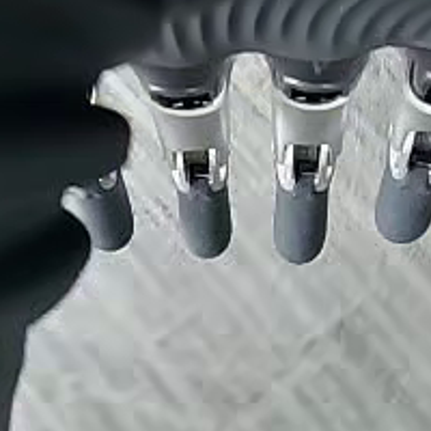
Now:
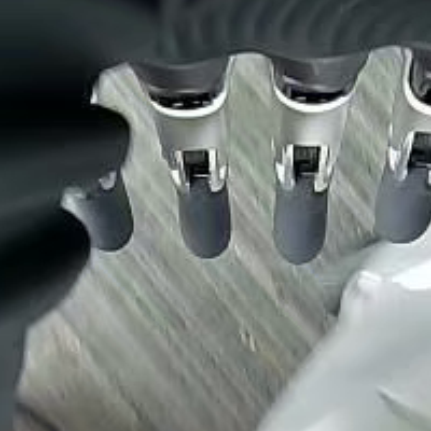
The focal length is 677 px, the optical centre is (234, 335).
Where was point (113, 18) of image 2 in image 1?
on the gripper
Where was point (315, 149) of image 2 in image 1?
on the gripper
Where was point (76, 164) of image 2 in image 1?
on the gripper
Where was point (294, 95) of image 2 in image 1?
on the gripper
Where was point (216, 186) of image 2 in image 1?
on the gripper
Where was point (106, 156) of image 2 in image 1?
on the gripper
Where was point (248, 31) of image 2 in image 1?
on the gripper
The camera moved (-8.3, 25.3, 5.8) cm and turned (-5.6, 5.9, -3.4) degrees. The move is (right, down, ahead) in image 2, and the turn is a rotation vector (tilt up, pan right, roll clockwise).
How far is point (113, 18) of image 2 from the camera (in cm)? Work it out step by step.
In image 1: it moves with the camera, so can't triangulate
Estimated depth ≈ 6.5 cm
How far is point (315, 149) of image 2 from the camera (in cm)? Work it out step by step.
In image 1: it moves with the camera, so can't triangulate
Estimated depth ≈ 15.9 cm
